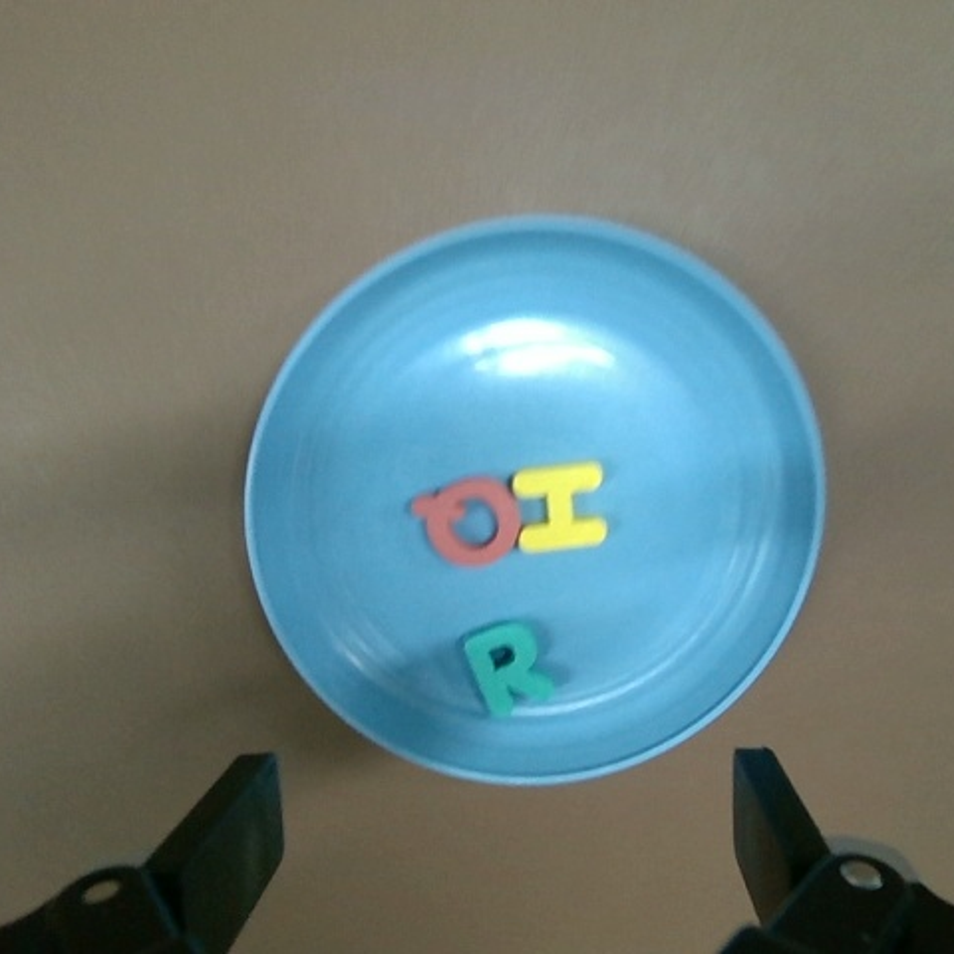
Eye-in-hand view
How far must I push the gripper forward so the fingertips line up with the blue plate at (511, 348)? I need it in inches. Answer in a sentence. The along-axis distance from the fingertips to the blue plate works out to 4.6 in.
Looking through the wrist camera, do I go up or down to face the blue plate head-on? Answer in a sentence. For pointing at the blue plate, the required shift in the wrist image is up.
